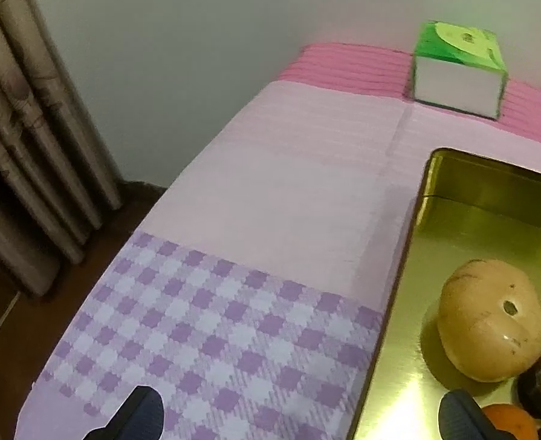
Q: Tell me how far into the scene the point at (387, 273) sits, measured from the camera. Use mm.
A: Estimated at 228 mm.
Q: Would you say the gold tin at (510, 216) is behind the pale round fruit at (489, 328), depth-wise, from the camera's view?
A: yes
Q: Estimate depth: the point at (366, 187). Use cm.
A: 28.2 cm, roughly.
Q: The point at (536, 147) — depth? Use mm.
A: I'd say 299 mm.
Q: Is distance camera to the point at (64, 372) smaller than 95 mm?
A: no
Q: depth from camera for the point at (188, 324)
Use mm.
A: 226 mm, roughly.
